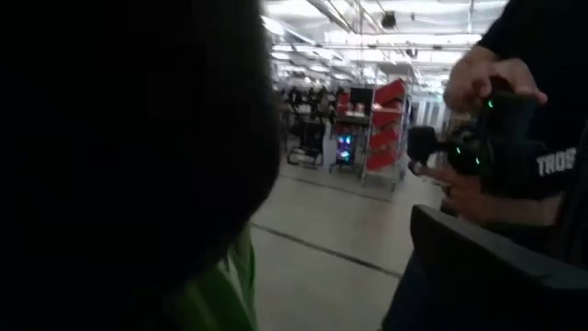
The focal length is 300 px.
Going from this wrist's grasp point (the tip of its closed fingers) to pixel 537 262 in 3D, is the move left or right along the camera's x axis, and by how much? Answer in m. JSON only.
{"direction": "right", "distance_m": 0.043}

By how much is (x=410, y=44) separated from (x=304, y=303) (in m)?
4.559

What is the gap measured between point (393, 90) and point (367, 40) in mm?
1547

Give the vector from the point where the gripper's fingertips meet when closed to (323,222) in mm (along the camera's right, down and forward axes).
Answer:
(255, 491, 2724)

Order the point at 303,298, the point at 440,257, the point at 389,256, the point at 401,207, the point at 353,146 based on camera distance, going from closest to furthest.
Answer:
1. the point at 440,257
2. the point at 303,298
3. the point at 389,256
4. the point at 401,207
5. the point at 353,146

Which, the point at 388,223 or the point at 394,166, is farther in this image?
the point at 394,166

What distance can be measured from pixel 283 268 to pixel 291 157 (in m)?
3.170

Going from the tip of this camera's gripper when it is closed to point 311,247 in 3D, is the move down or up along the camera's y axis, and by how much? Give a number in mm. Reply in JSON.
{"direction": "down", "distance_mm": 608}

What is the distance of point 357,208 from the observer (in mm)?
3286

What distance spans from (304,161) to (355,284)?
3.138m

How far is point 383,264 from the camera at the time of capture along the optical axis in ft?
7.236

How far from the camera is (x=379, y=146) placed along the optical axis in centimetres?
398.1

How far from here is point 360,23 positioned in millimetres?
4909

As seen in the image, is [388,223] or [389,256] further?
[388,223]

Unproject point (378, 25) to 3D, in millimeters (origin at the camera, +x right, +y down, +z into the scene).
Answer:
(1366, -2351, 4866)

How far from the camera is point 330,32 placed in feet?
16.789

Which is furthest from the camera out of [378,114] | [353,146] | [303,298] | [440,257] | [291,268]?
[353,146]

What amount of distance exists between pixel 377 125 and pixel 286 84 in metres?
2.138

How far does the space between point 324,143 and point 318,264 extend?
2902 millimetres

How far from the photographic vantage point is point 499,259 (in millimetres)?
67

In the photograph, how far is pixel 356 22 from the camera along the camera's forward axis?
4885 millimetres

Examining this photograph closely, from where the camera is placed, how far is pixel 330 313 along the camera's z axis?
1.658 m

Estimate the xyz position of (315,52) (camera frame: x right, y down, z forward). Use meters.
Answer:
(0.345, -2.027, 5.217)

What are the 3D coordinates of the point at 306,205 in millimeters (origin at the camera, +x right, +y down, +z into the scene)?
(113, 401, 3220)

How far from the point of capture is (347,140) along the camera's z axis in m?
4.591

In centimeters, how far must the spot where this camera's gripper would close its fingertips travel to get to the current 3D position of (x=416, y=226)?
3.3

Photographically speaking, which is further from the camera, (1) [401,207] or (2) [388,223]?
(1) [401,207]
